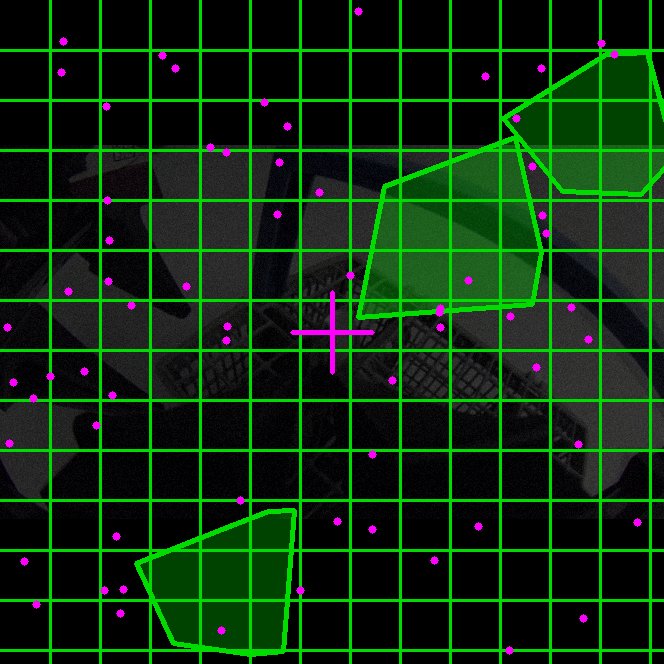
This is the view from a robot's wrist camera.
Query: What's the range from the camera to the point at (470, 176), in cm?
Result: 55.7cm.
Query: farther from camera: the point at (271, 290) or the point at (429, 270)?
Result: The point at (429, 270).
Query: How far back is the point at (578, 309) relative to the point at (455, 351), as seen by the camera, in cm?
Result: 29.8cm.
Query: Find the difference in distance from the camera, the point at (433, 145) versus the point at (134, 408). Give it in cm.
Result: 47.7cm.
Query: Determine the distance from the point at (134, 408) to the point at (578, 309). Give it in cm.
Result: 68.6cm.
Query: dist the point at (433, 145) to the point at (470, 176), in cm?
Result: 11.9cm.
